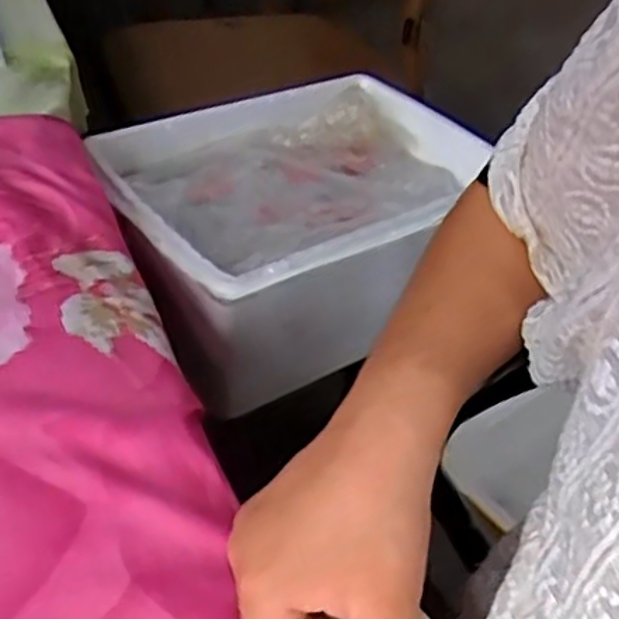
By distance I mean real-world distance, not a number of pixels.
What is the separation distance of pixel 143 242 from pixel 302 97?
316mm

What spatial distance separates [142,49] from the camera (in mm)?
1253

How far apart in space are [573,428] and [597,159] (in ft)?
0.322

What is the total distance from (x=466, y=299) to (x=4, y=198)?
353 mm

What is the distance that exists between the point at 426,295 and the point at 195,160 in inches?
18.75

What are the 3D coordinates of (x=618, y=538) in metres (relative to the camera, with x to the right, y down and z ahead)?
(0.091, 0.068, 0.235)

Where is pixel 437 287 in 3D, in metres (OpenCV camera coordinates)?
(0.059, -0.010, 0.369)

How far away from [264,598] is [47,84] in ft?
1.957

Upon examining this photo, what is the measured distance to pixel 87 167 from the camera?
0.623 m

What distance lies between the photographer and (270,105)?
83.4 centimetres

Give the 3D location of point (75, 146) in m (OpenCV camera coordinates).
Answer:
(-0.194, -0.135, 0.645)

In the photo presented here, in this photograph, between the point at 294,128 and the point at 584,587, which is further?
the point at 294,128

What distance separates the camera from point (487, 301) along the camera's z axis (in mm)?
369

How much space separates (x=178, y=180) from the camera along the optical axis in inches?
30.23

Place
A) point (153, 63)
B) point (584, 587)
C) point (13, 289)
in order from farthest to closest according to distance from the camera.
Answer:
1. point (153, 63)
2. point (13, 289)
3. point (584, 587)

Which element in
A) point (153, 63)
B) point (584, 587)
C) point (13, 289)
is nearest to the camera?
point (584, 587)

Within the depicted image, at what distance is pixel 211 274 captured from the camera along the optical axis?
602 millimetres

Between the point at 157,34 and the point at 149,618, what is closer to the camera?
the point at 149,618

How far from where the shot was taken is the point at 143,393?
43.7cm

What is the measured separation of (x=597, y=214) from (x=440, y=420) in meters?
0.103

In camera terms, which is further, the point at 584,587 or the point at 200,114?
the point at 200,114

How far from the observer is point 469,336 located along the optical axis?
13.92 inches

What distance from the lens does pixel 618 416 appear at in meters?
0.255
